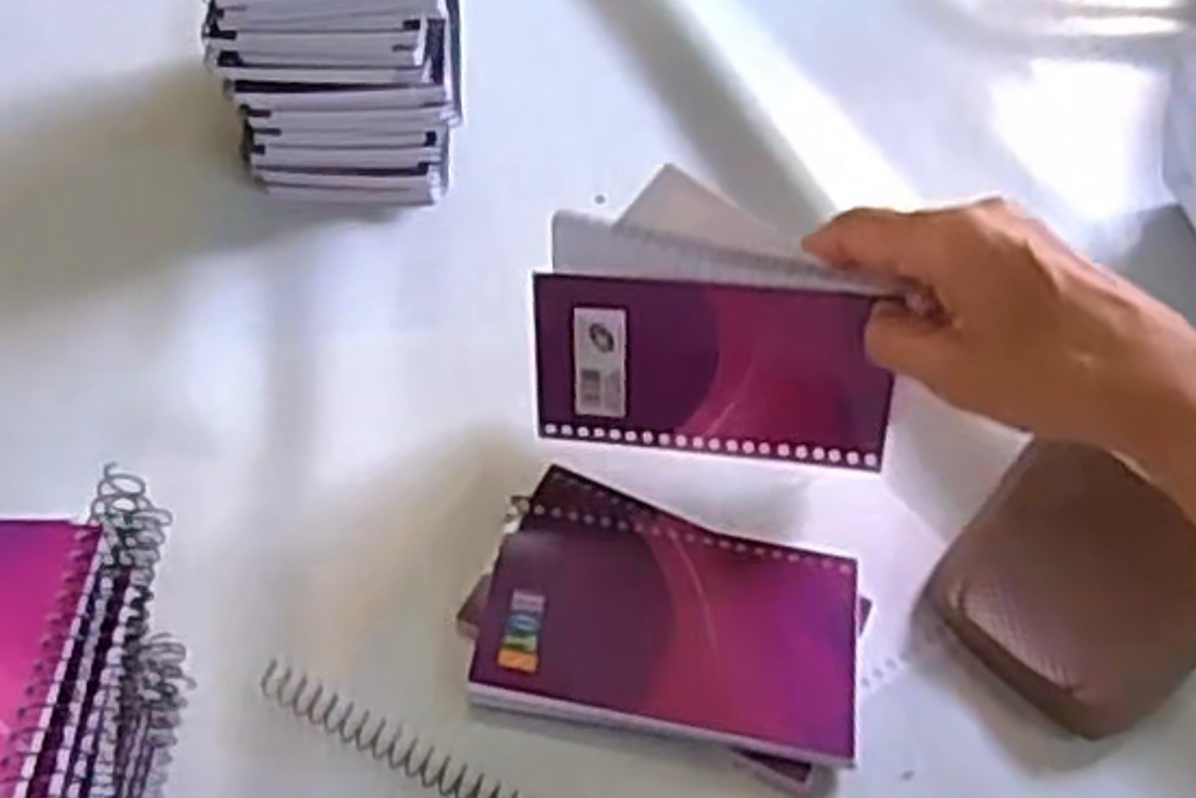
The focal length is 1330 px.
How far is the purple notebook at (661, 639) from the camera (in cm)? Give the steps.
Edges: (483, 597), (856, 666)
Physical size ≈ 13.5 cm
Apparent size = √((856 - 483)² + (666 - 597)²) = 379 px
Distance from the camera = focal length · physical size / apparent size = 1330 · 13.5 / 379 = 47.4 cm
